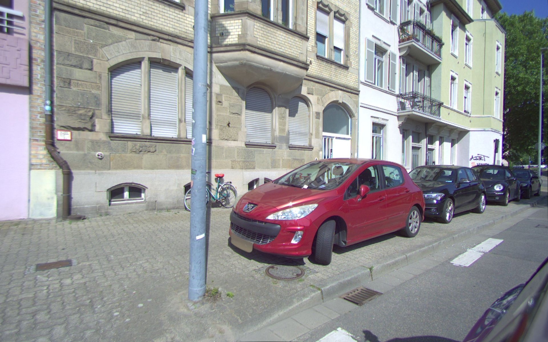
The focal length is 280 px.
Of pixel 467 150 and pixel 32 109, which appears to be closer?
pixel 32 109

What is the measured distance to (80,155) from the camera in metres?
6.12

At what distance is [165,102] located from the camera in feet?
24.4

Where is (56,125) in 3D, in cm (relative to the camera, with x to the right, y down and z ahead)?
(-446, -84, 590)

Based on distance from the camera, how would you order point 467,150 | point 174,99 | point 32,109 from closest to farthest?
1. point 32,109
2. point 174,99
3. point 467,150

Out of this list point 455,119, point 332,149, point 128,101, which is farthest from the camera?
point 455,119

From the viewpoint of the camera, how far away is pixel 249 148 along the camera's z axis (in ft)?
29.2

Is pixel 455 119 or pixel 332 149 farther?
pixel 455 119

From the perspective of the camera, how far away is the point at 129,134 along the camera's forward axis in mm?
6652

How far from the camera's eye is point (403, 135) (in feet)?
51.3

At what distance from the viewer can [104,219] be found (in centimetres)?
609

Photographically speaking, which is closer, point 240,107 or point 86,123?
point 86,123

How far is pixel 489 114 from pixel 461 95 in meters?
3.78

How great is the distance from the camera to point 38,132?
5.78m

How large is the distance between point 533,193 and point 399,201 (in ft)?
51.4

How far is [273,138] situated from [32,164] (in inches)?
250

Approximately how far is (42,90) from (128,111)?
1.63 metres

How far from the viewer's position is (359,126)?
501 inches

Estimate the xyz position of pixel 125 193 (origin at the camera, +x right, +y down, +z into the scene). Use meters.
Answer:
(-3.47, 0.58, 6.78)

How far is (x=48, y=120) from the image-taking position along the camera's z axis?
5780mm

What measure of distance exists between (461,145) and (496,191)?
1298 centimetres

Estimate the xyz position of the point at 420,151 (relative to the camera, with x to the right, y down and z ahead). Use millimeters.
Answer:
(9383, -980, 17676)

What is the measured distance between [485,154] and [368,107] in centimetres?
1387
